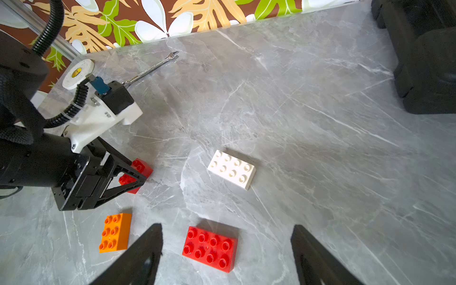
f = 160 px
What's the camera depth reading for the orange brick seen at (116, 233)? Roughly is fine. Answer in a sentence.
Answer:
The orange brick seen at (116, 233) sits about 242 mm away.
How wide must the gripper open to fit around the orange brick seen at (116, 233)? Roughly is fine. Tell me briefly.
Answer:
Roughly 39 mm.
